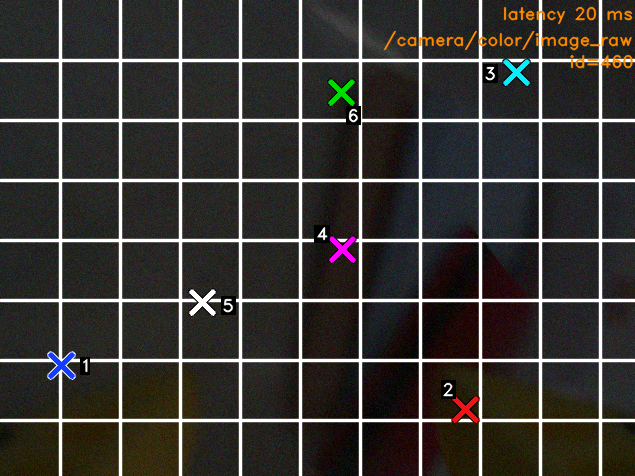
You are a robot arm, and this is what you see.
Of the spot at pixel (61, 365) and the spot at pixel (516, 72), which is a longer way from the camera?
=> The spot at pixel (516, 72)
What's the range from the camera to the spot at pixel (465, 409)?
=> 75 mm
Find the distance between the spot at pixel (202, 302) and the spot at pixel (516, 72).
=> 138 mm
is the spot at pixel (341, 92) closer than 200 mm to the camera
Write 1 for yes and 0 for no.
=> 1
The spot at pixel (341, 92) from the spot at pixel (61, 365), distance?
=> 96 mm
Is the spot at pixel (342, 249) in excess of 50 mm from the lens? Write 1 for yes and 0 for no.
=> 1
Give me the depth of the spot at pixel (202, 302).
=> 98 mm
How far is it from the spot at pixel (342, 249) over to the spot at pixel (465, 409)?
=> 50 mm
